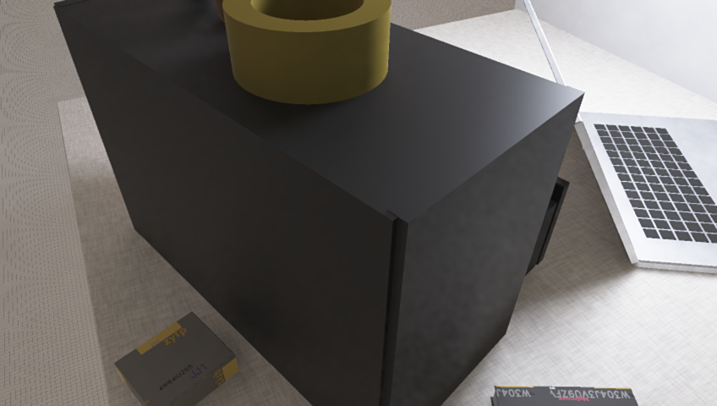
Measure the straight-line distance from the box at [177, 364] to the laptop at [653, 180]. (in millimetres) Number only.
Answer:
645
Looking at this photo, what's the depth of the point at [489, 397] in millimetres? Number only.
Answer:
476
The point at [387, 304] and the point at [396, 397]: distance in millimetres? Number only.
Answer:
107
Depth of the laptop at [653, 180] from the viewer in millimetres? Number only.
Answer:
711
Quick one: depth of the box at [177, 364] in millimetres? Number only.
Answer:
466
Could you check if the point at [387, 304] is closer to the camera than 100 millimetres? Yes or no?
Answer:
No.
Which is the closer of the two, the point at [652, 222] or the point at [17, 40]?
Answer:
point at [652, 222]
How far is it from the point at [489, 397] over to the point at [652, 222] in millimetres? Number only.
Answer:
336
